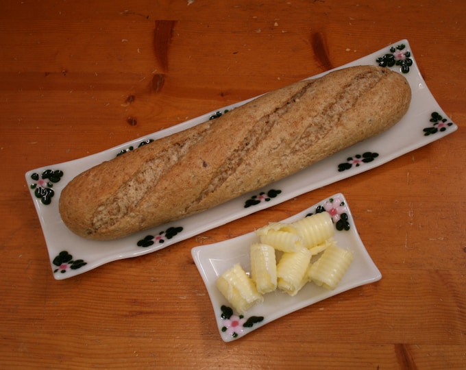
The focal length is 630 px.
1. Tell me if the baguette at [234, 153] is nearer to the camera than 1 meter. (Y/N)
Y
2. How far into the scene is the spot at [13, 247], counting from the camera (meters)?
0.520 meters
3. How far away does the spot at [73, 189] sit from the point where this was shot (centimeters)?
49.6 centimeters
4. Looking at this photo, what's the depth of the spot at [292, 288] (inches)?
18.1 inches
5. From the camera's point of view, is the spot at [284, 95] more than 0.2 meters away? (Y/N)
Y
